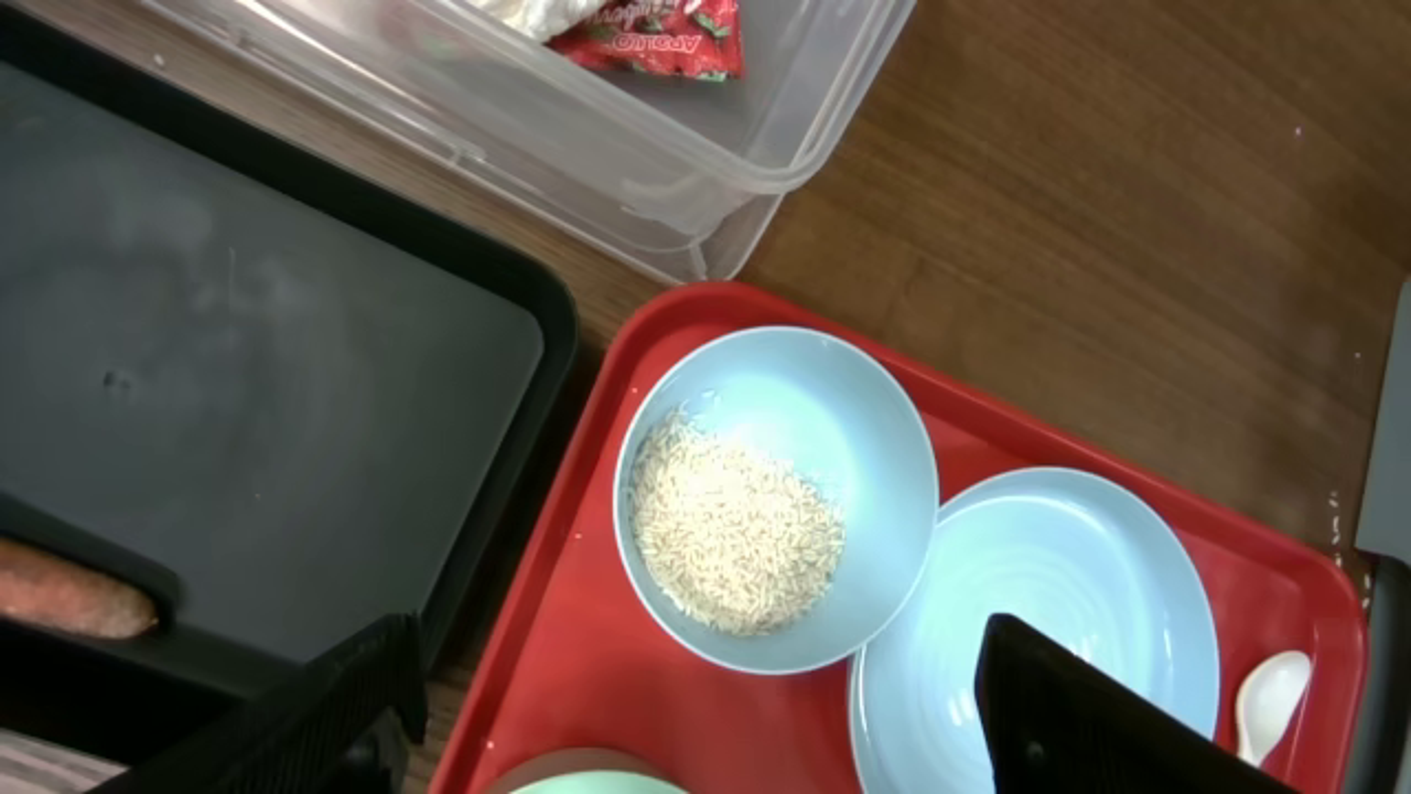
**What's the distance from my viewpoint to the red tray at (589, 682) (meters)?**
0.272 m.

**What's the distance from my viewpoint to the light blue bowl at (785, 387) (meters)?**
0.286 m.

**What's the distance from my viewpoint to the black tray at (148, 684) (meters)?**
0.234 m.

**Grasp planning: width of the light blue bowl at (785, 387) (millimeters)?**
118 mm.

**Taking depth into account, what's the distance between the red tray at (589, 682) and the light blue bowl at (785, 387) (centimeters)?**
13.7 cm.

